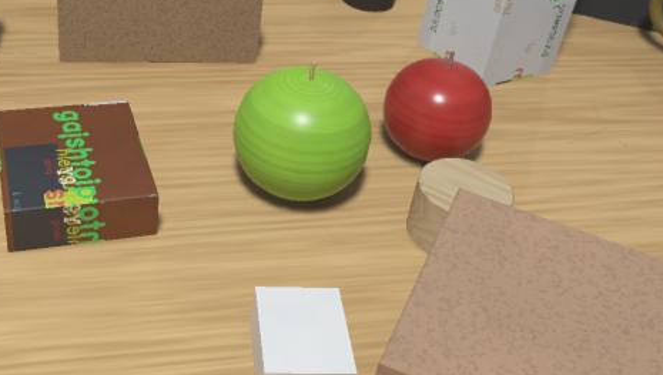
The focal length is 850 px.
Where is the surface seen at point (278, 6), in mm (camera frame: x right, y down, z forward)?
(-41, -139, 650)

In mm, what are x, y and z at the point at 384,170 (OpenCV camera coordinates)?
(30, -10, 504)

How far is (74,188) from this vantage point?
0.406 m

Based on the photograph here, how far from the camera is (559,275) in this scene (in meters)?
0.351

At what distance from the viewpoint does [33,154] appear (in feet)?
1.381

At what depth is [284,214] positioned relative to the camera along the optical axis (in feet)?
1.504

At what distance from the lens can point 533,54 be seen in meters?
0.604

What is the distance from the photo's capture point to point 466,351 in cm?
31.1

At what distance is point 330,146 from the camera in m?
0.428

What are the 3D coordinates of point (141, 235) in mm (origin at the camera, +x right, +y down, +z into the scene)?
(-96, 24, 426)

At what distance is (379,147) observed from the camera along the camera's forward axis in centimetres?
52.2

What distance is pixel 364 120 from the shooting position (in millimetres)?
444
